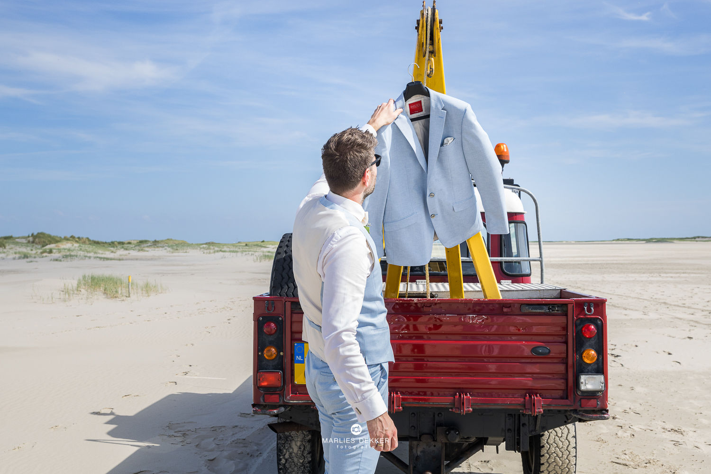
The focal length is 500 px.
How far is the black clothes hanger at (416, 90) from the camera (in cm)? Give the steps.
Endpoints: (403, 93), (428, 89)
Real span ≈ 17.8 cm
Span in the image = √((428 - 403)² + (93 - 89)²) = 25 px
Depth = focal length · real span / span in the image = 500 · 17.8 / 25 = 356.0 cm
